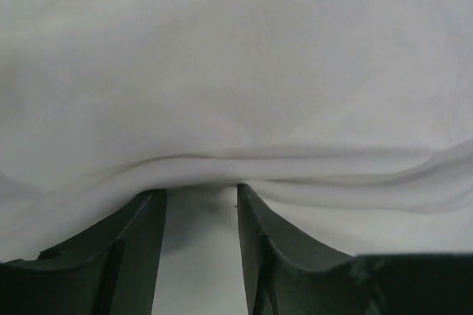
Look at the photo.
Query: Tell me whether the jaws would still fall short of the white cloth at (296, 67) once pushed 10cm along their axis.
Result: no
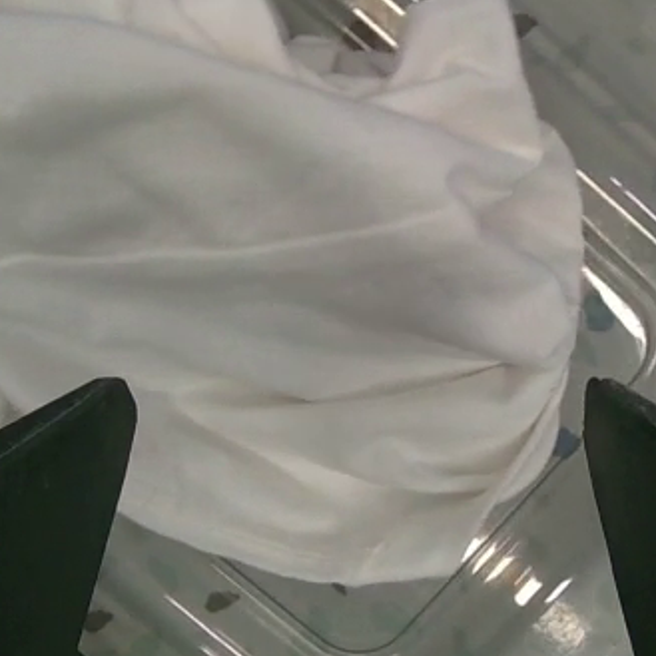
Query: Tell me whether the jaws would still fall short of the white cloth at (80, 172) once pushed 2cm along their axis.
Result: yes
